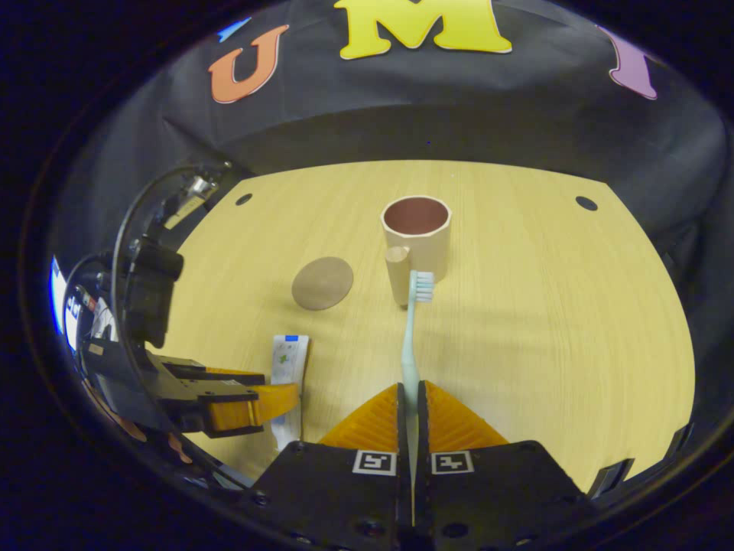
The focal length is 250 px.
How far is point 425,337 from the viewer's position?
249 mm

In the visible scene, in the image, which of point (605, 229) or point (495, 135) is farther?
point (495, 135)

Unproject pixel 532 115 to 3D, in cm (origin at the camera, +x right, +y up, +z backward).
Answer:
(30.5, 37.9, -30.4)

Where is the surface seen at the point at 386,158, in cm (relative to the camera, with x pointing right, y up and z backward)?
(3.4, 32.6, -53.6)

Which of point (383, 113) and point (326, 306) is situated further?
point (383, 113)

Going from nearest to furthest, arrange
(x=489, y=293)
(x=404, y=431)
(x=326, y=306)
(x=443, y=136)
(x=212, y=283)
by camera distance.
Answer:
(x=404, y=431)
(x=489, y=293)
(x=326, y=306)
(x=212, y=283)
(x=443, y=136)

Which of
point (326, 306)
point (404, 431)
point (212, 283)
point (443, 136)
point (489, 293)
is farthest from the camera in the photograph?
point (443, 136)

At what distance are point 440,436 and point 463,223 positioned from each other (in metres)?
0.347

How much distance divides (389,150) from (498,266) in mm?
416

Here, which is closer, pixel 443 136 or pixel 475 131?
pixel 475 131

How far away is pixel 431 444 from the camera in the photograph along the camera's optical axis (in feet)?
0.238

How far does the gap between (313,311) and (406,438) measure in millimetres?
240

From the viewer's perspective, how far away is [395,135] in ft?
1.544

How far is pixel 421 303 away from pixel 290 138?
58.4 cm

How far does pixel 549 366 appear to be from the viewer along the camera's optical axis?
0.611 ft

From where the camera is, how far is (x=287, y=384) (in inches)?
8.04

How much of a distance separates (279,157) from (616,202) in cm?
88.8

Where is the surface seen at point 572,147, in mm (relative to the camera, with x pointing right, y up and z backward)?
(424, 336, -318)

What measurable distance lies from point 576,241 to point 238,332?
53.7 centimetres

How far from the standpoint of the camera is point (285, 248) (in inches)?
15.62

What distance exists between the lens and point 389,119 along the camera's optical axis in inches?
17.03

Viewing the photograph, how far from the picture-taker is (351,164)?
0.576 meters

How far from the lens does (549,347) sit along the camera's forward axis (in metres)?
0.200
